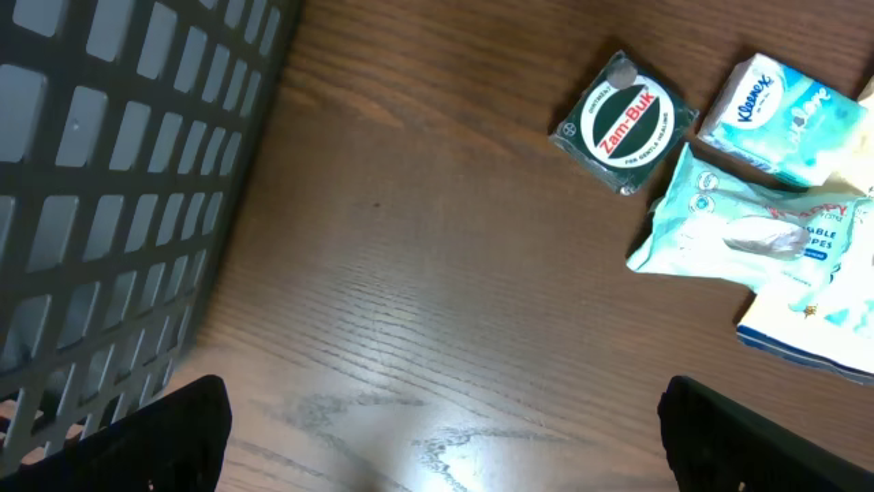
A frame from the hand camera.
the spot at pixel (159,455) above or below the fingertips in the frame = Below.
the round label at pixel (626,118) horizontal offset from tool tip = 0.112 m to the right.
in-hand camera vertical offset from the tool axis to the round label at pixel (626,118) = 0.024 m up.
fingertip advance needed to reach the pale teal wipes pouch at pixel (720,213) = 0.171 m.
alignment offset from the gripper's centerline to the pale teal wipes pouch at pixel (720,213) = 0.165 m to the right, then 0.025 m down.
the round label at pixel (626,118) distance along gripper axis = 0.203 m.
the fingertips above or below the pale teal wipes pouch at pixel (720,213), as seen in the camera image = Below.
